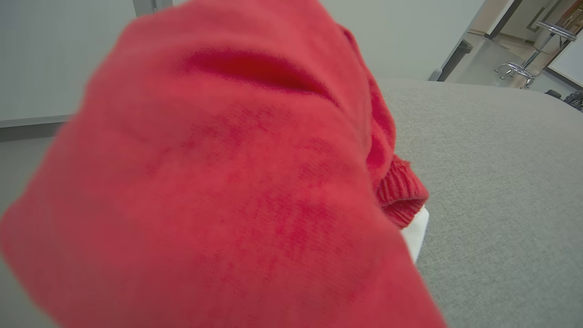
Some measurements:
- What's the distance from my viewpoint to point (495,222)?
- 0.19 meters.
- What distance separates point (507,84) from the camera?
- 1.74 meters.
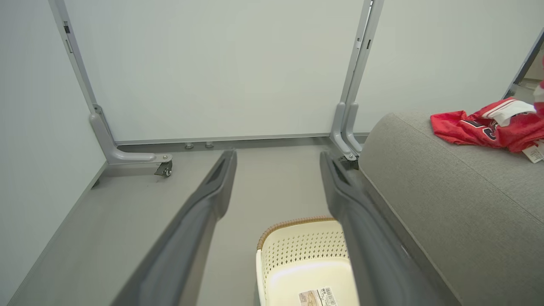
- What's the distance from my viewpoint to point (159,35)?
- 0.65 meters.
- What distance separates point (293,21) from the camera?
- 0.71 meters.
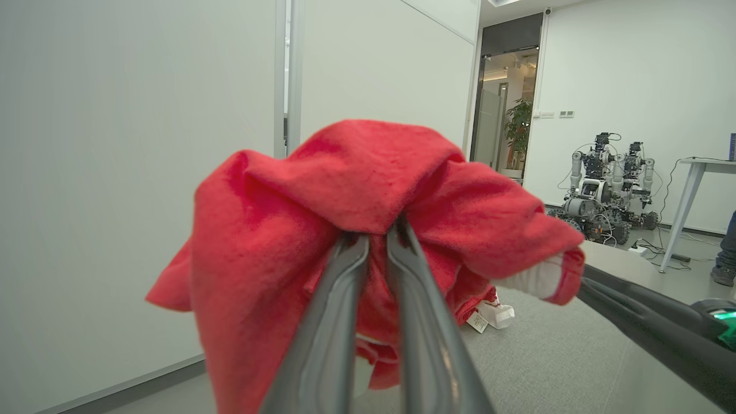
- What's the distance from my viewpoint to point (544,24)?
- 3.40 meters.
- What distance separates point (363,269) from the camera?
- 0.08 meters.
